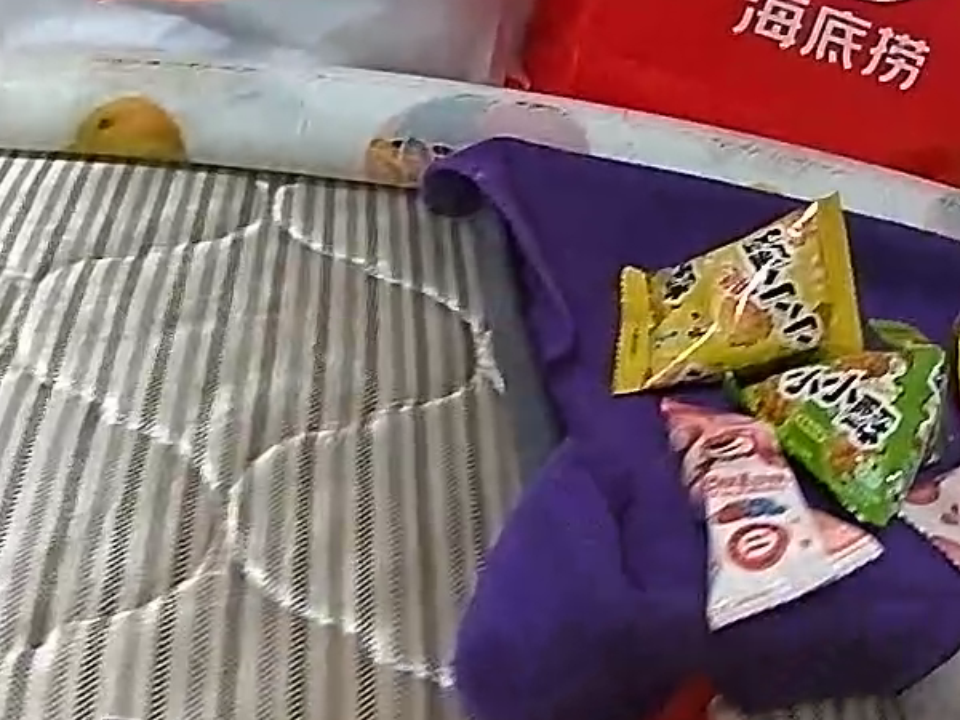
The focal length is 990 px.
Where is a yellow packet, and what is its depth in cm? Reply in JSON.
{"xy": [773, 300], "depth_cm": 29.4}
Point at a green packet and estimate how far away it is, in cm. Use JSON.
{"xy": [853, 421], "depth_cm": 27.2}
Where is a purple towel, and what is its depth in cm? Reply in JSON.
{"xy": [588, 616], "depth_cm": 20.8}
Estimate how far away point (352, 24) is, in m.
0.342
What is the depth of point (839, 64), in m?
0.397
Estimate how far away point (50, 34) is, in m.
0.322
